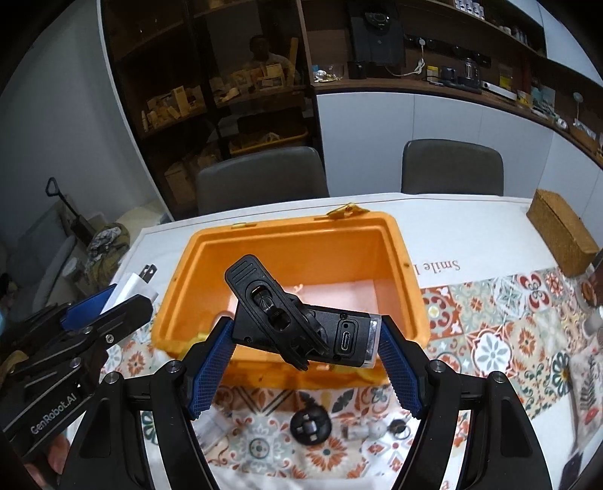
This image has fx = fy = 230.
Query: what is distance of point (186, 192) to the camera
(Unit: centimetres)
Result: Roughly 111.8 cm from the viewpoint.
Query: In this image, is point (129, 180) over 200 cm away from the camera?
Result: no
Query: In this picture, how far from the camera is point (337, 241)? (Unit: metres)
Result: I'd estimate 0.320 m.
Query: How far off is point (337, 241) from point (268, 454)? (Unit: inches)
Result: The distance is about 12.4 in.
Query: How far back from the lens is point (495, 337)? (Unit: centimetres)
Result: The depth is 27.8 cm.
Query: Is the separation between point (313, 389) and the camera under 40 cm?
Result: yes
